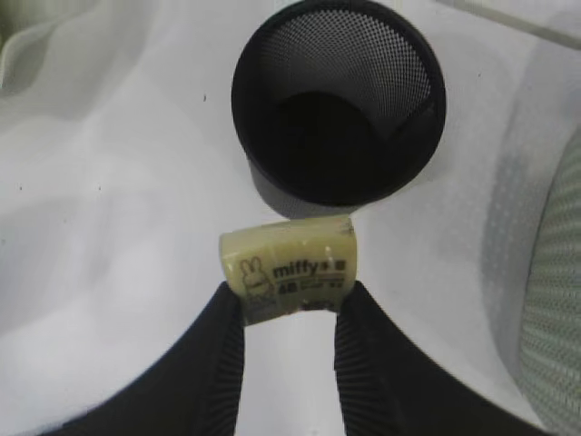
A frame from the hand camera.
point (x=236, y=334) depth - 10 centimeters
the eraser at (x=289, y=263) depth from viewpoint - 10 centimeters
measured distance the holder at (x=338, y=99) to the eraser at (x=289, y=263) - 19 centimeters
